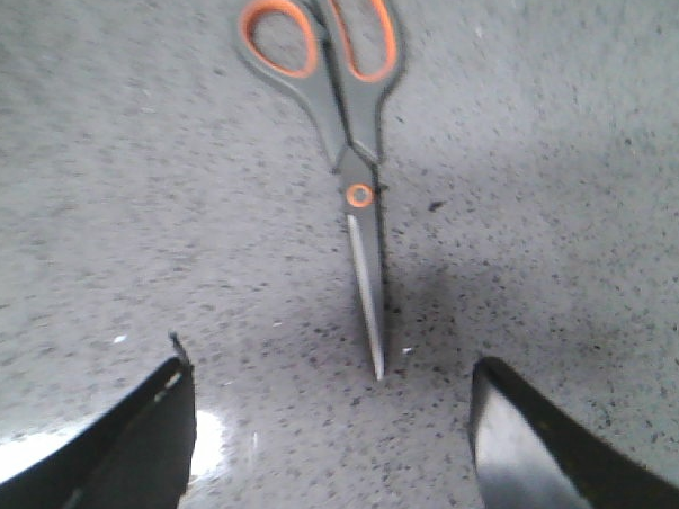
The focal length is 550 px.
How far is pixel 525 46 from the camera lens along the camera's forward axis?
28.5cm

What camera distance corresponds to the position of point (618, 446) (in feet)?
0.83

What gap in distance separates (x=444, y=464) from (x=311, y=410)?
0.06m

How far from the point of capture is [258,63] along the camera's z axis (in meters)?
0.26

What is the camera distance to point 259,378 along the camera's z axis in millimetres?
245

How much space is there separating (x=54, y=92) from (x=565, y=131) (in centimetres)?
24.8

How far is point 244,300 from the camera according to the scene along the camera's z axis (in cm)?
25.1

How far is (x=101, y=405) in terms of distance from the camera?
0.24m

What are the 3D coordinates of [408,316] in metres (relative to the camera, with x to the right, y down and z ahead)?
(0.032, 0.029, 0.255)

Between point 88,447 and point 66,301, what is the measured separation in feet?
0.60

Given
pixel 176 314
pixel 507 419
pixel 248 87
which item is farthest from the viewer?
pixel 248 87

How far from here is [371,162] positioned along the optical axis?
0.26 metres

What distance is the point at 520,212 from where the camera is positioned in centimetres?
26.8

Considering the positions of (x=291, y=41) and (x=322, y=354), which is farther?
(x=291, y=41)

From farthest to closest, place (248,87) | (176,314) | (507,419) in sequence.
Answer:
(248,87) > (176,314) > (507,419)

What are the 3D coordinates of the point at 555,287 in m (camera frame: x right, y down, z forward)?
(0.102, 0.016, 0.262)

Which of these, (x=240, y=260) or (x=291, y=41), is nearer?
(x=240, y=260)

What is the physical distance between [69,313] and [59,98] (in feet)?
0.33

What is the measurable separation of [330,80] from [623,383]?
19.7 centimetres

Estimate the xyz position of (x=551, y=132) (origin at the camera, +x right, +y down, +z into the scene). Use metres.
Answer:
(0.106, -0.061, 0.277)

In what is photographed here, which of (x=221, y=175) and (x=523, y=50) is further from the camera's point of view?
(x=523, y=50)

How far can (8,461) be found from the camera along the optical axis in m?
0.23

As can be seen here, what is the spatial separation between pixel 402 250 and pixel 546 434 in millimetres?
177
